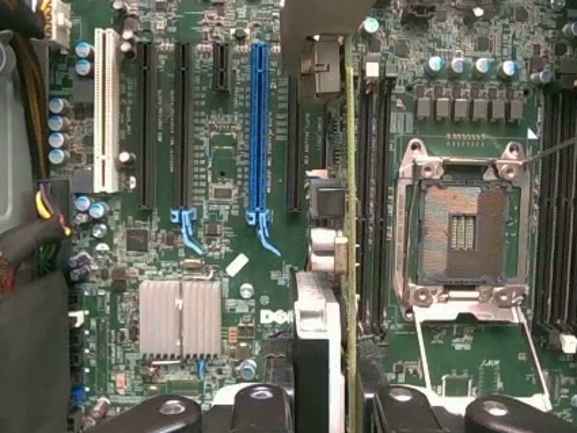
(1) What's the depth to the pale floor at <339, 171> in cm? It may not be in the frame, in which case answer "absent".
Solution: absent
(2) Locate the motherboard and estimate the distance from the camera (cm). It may not be in the frame, in which case answer "absent".
Solution: <209, 230>, 29.8cm
